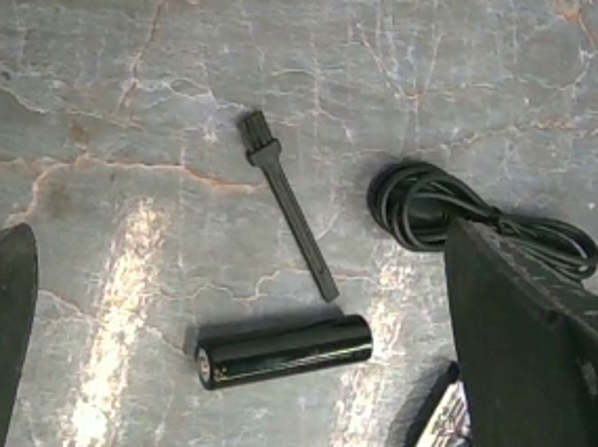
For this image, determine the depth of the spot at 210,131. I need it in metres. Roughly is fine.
Roughly 0.29 metres.
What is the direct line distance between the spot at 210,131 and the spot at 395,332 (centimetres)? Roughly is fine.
About 12 centimetres apart.
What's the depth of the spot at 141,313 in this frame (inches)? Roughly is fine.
12 inches.
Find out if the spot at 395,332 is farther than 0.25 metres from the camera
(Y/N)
Y
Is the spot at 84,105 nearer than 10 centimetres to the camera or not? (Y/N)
N
